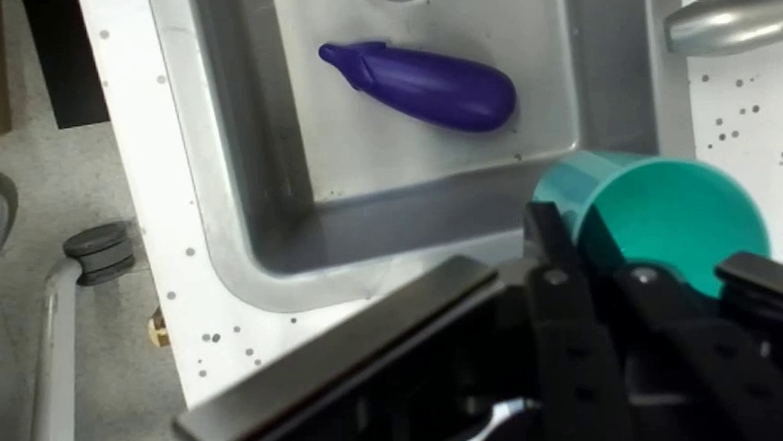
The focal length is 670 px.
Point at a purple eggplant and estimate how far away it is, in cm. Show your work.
Location: (448, 91)
Opposite edges: (325, 60), (514, 108)
Apparent span = sqrt((514 - 325)**2 + (108 - 60)**2) = 195 px
True span ~ 8.2 cm
Distance = focal length * true span / apparent span = 670 * 8.2 / 195 = 28.2 cm
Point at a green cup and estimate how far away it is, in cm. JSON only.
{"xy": [652, 209], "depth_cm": 18.9}
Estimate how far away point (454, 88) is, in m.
0.277
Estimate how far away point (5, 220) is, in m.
0.744
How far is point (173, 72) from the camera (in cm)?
21.6
